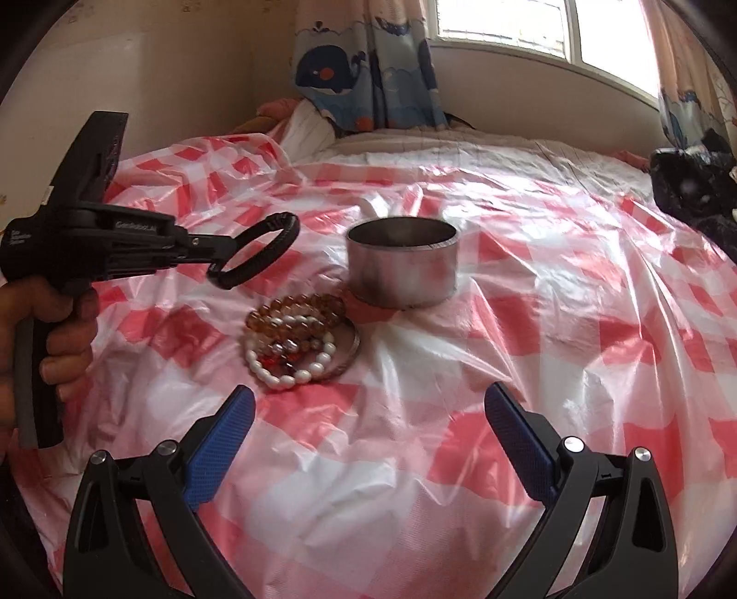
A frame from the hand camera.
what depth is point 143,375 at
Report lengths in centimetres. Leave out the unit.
14.7
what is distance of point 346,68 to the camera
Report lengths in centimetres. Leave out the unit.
74.1
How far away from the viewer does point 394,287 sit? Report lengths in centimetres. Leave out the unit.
21.2
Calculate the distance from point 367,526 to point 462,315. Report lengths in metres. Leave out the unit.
0.156
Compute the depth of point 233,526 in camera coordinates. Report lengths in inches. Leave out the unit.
3.5
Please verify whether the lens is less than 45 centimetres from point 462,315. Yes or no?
yes
